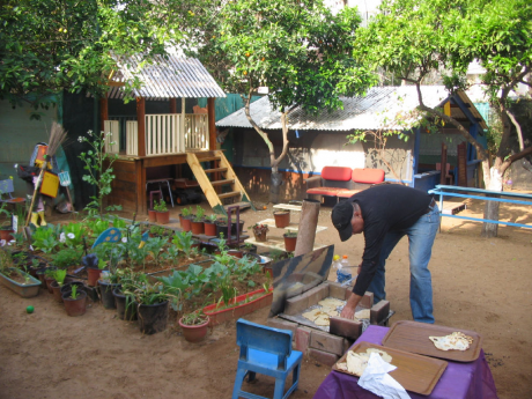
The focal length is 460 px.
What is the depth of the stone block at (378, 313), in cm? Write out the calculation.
Endpoints: (379, 301), (379, 324)
Physical span ≈ 20.6 cm
Apparent span = 324 - 301 = 23 px
Depth = focal length × physical span / apparent span = 460 × 20.6 / 23 = 412.0 cm
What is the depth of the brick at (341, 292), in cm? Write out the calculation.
Endpoints: (328, 287), (351, 293)
Physical span ≈ 24.5 cm
Apparent span = √((351 - 328)² + (293 - 287)²) = 24 px
Depth = focal length × physical span / apparent span = 460 × 24.5 / 24 = 469.6 cm
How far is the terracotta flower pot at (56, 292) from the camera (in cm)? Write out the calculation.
Endpoints: (54, 280), (60, 302)
Physical span ≈ 26.7 cm
Apparent span = √((60 - 54)² + (302 - 280)²) = 23 px
Depth = focal length × physical span / apparent span = 460 × 26.7 / 23 = 534.0 cm
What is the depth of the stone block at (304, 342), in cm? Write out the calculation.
Endpoints: (307, 327), (304, 355)
Physical span ≈ 25.2 cm
Apparent span = √((307 - 304)² + (355 - 327)²) = 28 px
Depth = focal length × physical span / apparent span = 460 × 25.2 / 28 = 414.0 cm
